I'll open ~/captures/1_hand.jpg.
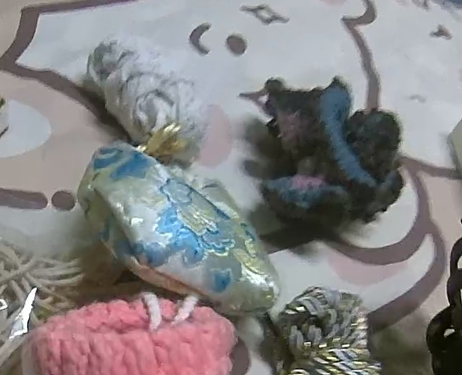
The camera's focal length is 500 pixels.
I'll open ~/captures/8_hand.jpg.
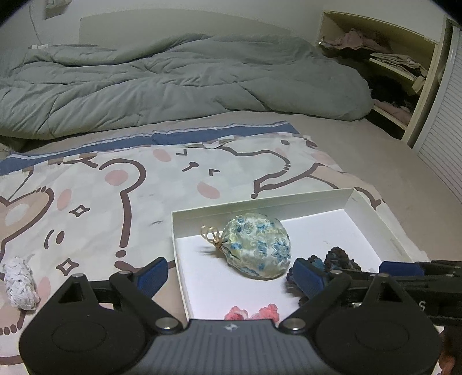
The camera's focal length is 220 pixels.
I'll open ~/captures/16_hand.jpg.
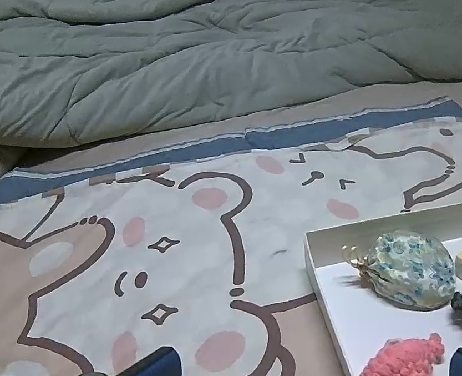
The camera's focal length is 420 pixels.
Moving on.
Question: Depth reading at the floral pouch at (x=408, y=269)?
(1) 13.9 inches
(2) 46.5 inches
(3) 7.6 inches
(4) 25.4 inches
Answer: (1) 13.9 inches

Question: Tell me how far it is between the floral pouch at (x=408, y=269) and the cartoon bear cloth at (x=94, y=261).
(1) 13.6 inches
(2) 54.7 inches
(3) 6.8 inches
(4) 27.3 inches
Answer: (1) 13.6 inches

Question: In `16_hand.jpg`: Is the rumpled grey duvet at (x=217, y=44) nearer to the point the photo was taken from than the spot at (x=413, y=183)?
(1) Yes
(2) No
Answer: (2) No

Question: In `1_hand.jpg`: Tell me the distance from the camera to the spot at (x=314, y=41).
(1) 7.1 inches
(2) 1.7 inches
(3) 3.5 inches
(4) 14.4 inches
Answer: (4) 14.4 inches

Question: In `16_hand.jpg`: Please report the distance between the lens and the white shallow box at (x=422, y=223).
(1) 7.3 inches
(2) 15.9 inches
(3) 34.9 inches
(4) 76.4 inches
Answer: (2) 15.9 inches

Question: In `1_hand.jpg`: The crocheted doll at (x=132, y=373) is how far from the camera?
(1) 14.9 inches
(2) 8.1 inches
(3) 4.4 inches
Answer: (3) 4.4 inches

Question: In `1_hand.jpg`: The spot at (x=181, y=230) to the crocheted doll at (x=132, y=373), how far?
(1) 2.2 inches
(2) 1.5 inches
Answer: (1) 2.2 inches

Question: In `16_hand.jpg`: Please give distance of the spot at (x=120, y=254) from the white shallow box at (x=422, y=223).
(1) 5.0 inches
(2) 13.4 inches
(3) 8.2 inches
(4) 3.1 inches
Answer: (2) 13.4 inches

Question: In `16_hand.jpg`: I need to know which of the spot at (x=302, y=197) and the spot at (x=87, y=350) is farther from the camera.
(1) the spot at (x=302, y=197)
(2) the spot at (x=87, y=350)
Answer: (1) the spot at (x=302, y=197)

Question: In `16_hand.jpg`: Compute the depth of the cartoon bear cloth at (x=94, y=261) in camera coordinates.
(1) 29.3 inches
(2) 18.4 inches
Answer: (2) 18.4 inches

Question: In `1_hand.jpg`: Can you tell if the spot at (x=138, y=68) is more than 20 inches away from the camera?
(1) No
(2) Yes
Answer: (1) No

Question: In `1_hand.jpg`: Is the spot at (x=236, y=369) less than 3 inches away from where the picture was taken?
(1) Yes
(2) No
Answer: (2) No

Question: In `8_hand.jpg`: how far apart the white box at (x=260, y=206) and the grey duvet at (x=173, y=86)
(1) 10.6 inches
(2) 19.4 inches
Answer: (2) 19.4 inches

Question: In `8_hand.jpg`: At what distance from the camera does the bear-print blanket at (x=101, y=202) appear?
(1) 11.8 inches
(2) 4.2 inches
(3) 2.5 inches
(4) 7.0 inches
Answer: (1) 11.8 inches

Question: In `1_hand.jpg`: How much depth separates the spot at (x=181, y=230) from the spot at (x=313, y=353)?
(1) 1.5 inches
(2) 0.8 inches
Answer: (1) 1.5 inches

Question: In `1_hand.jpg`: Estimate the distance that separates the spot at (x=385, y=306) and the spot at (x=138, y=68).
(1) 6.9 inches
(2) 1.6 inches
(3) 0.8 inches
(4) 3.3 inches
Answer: (1) 6.9 inches

